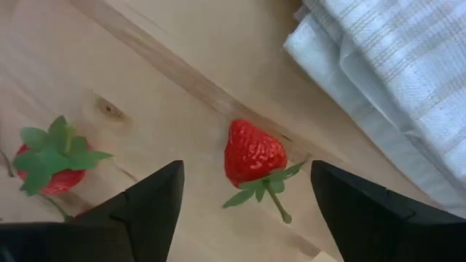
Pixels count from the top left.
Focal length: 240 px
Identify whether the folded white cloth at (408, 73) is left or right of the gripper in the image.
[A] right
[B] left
[A]
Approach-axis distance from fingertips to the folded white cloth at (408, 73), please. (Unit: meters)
0.006 m
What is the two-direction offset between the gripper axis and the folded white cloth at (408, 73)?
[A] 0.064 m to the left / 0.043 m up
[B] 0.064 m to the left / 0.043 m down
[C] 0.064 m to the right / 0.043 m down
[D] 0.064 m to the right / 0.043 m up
[D]
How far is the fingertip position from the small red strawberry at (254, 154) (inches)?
0.3 in
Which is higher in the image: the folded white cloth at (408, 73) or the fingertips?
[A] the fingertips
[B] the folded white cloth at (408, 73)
[B]
